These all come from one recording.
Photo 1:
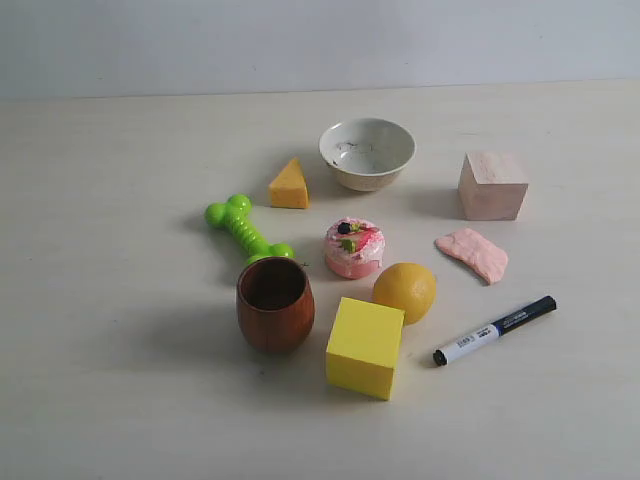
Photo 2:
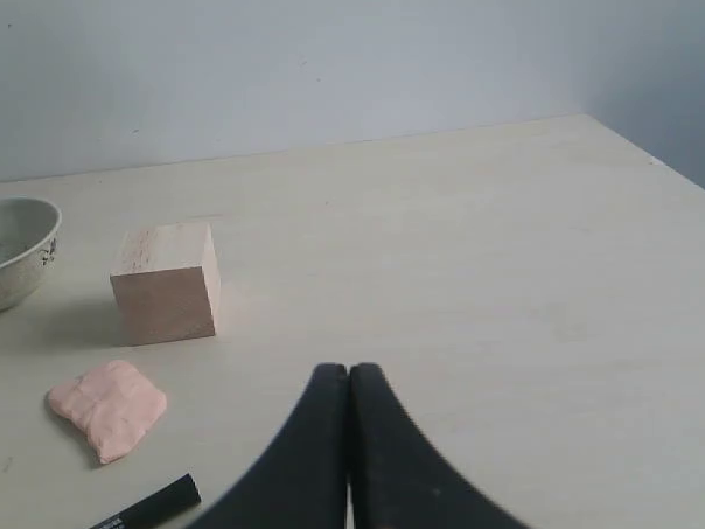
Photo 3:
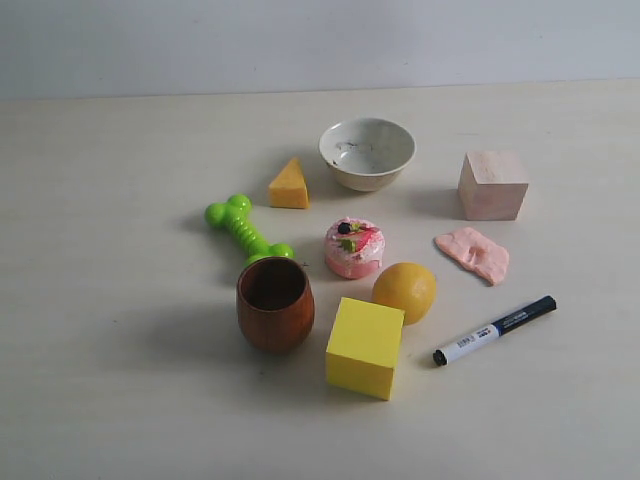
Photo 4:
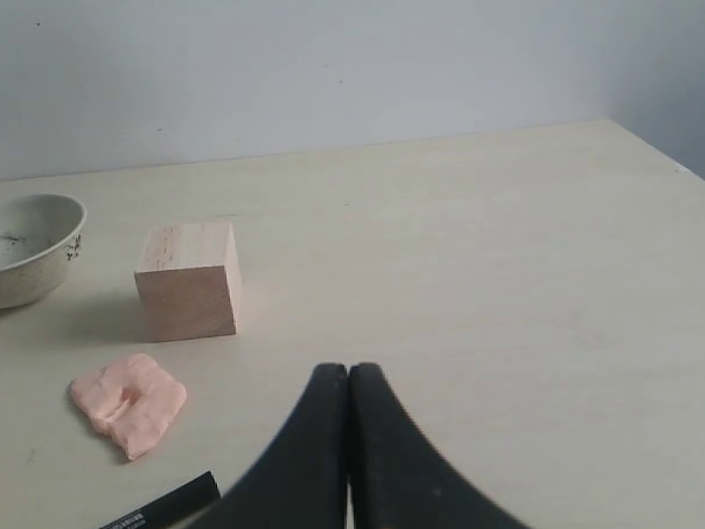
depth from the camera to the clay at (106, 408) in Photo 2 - 34.9 cm
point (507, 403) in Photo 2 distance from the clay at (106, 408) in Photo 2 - 24.1 cm
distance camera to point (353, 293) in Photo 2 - 44.8 cm
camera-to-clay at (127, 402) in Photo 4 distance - 35.7 cm
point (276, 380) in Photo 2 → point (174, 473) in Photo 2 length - 8.3 cm
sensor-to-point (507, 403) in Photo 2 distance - 35.2 cm
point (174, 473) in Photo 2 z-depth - 32.0 cm
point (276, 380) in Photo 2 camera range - 37.5 cm
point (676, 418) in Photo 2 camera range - 33.9 cm
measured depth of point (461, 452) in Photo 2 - 32.5 cm
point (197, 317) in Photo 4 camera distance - 40.4 cm
